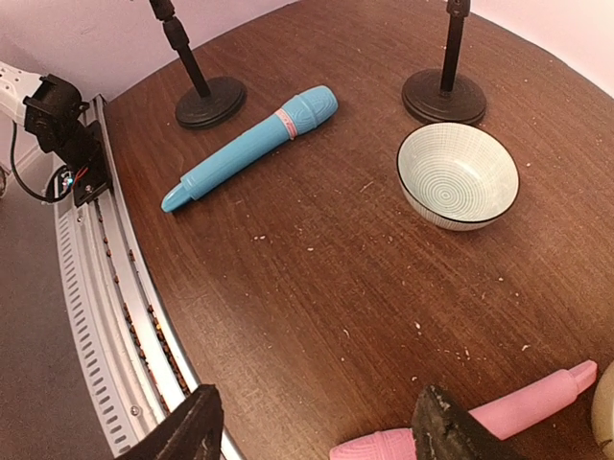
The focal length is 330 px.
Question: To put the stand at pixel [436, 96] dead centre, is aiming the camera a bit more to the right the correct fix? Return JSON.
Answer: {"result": "yes"}

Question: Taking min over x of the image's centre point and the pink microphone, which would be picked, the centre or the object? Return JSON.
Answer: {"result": "the centre"}

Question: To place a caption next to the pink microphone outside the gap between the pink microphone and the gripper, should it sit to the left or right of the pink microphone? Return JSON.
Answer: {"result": "right"}

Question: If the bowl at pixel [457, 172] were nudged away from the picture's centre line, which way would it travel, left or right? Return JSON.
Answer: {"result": "right"}

